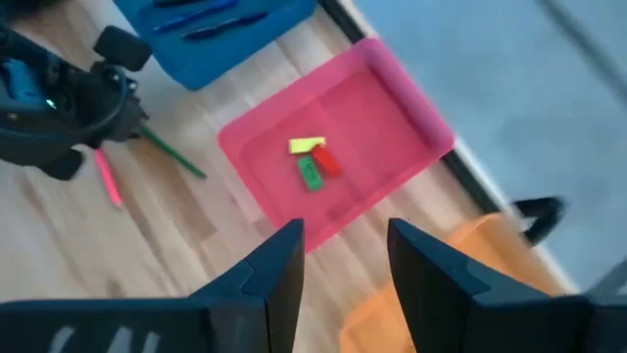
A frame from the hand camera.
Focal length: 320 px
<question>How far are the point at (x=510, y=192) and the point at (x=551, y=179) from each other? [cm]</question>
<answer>20.2 centimetres</answer>
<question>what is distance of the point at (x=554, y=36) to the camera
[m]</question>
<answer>1.533 metres</answer>
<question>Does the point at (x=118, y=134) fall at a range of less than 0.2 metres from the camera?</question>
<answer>No</answer>
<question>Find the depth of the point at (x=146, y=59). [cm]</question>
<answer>34.3 centimetres</answer>
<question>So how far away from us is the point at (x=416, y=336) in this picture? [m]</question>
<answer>0.083 metres</answer>
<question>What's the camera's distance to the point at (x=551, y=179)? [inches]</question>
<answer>55.3 inches</answer>
